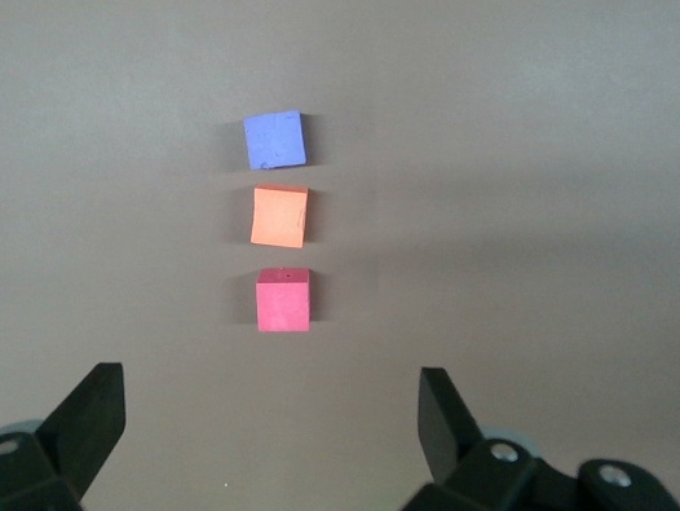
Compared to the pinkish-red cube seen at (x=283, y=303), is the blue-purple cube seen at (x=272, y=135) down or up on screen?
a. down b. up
b

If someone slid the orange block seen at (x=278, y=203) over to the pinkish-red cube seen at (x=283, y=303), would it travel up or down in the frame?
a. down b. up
a

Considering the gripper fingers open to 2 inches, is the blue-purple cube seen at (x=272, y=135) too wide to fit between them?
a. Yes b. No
a

